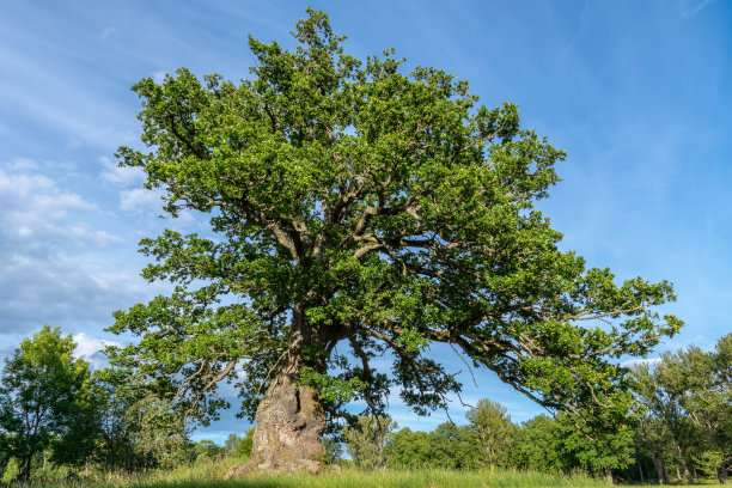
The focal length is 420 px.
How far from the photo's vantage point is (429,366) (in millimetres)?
20750

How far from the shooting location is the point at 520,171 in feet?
61.9

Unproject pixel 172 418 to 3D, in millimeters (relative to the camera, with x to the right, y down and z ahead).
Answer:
(-7531, 6784, 16219)

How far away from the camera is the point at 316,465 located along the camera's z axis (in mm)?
15859

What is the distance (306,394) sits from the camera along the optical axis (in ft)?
60.7

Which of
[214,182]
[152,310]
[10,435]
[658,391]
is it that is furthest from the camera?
[658,391]

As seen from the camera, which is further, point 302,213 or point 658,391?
point 658,391

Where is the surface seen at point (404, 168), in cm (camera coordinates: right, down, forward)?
(150, -293, 1603)

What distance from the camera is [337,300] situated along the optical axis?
51.4 ft

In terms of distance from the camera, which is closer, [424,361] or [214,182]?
[214,182]

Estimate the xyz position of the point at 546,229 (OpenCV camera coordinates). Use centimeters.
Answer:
(744, -62, 1719)

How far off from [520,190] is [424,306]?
25.5ft

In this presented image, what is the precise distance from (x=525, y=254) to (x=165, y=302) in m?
14.6

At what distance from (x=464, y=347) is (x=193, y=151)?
613 inches

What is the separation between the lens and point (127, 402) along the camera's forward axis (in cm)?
1655

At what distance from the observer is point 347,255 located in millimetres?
16125

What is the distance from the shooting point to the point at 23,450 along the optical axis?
43750 mm

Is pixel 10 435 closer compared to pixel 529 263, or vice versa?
pixel 529 263

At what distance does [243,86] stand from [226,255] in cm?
852

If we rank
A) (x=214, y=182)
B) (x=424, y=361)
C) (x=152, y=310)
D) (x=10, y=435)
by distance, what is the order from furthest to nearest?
1. (x=10, y=435)
2. (x=424, y=361)
3. (x=152, y=310)
4. (x=214, y=182)

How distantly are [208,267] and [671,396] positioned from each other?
244 ft

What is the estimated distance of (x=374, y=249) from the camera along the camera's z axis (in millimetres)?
19609

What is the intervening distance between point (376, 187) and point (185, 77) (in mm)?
10523
